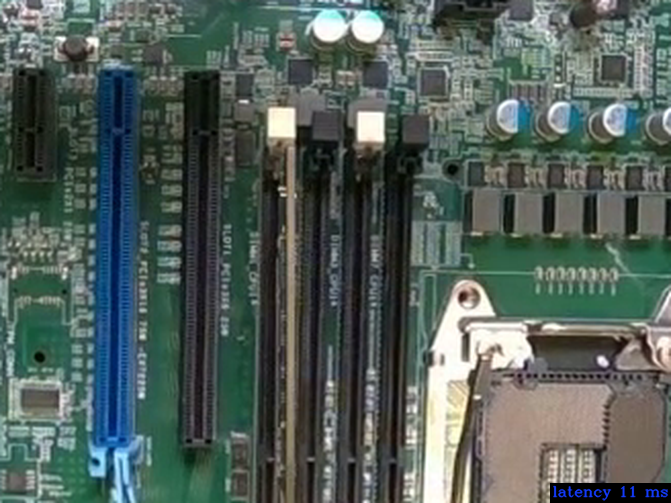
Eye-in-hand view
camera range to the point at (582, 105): 21.6 cm.
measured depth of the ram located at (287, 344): 19.6 cm.
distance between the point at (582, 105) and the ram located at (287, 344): 9.7 cm.
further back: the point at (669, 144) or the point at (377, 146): The point at (669, 144).
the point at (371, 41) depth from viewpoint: 20.0 cm.
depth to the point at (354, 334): 20.4 cm.
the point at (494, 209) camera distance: 20.7 cm.
